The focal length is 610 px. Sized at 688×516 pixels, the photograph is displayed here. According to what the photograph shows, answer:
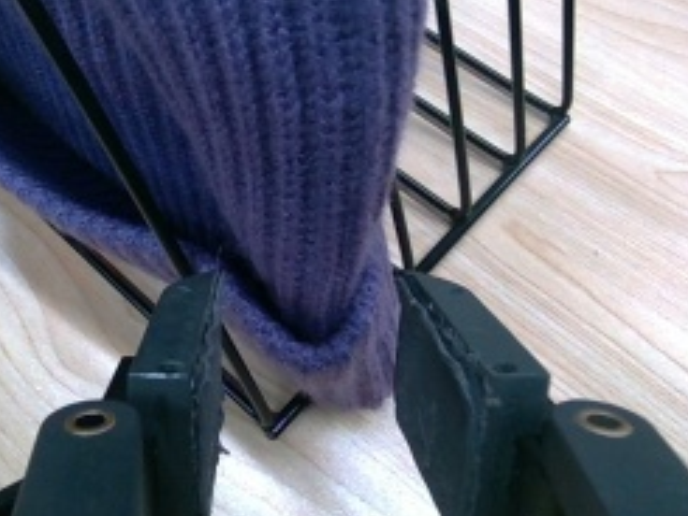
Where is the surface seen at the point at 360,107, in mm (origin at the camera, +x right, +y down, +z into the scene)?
(2, -20, 85)

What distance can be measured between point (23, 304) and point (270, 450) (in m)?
0.088

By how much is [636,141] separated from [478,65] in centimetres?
6.3

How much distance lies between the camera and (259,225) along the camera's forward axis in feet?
0.340

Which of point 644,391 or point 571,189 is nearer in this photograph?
point 644,391

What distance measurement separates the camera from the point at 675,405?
19.1 cm

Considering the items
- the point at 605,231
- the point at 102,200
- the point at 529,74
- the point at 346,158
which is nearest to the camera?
the point at 346,158

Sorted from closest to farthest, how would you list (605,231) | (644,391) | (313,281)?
1. (313,281)
2. (644,391)
3. (605,231)

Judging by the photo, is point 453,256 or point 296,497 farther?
point 453,256

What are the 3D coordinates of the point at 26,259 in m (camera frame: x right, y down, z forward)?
(-0.102, 0.000, 0.184)

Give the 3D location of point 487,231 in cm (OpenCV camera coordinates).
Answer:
(4.7, -0.9, 21.2)

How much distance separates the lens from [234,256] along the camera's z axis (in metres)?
0.125

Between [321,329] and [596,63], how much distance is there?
0.191m

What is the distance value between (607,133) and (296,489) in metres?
0.171

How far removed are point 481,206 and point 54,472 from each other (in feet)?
0.583

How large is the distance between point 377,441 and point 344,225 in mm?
90

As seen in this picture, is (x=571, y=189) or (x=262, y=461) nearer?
(x=262, y=461)

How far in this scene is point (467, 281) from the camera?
0.661 ft

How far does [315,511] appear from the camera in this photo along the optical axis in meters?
0.161

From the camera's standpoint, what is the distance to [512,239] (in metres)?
0.211

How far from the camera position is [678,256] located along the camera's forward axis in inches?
8.51

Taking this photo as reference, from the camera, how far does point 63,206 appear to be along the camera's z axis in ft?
0.456

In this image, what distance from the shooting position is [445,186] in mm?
217
